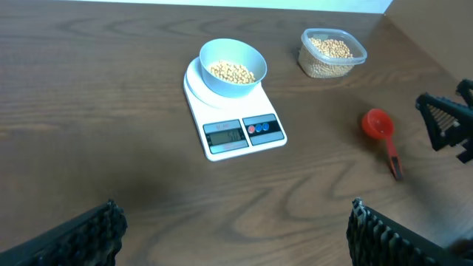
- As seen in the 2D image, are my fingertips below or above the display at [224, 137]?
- The fingertips appear below the display at [224, 137] in the 2D image.
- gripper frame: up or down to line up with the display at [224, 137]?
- In the end effector's frame, the vertical direction toward the display at [224, 137] is down.
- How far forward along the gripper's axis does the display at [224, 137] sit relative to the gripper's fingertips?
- Depth-wise, along the approach, the display at [224, 137] lies in front of the fingers by 283 millimetres.
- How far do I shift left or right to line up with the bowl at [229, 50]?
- Compared with the fingertips, the bowl at [229, 50] sits off to the side by 17 millimetres to the left.
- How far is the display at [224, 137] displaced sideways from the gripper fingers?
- To be in line with the display at [224, 137], the fingertips should slide 23 millimetres to the left.
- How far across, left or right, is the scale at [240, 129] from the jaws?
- With respect to the gripper tips, the lateral displacement of the scale at [240, 129] is 4 millimetres to the right.
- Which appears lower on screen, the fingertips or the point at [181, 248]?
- The point at [181, 248] is lower in the photo.
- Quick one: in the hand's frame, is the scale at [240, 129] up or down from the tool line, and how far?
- For the arm to point straight at the scale at [240, 129], its up/down shift in gripper coordinates is 104 millimetres down.
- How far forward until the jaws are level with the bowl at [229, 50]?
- Measured along the approach axis, the fingertips are short of the bowl at [229, 50] by 402 millimetres.
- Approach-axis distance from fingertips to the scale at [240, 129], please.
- Moving straight along its axis, the tool tip reaches the level of the scale at [240, 129] after 303 millimetres.
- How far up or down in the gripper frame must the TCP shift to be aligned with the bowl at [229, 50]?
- Aligning the fingers with the bowl at [229, 50], as seen in the wrist camera, takes a vertical move of 14 millimetres up.
